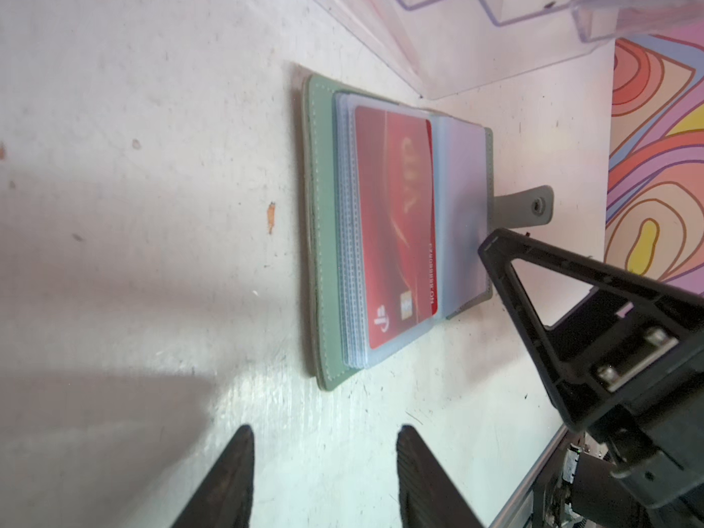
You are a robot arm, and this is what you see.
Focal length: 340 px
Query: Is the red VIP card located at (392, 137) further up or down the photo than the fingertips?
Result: up
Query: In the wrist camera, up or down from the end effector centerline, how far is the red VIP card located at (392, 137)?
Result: 2.5 inches up
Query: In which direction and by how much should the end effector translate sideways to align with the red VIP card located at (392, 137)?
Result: 1.2 inches to the right
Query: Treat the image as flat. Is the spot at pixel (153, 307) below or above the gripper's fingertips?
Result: above
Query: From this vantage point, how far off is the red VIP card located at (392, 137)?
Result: 5.6 inches
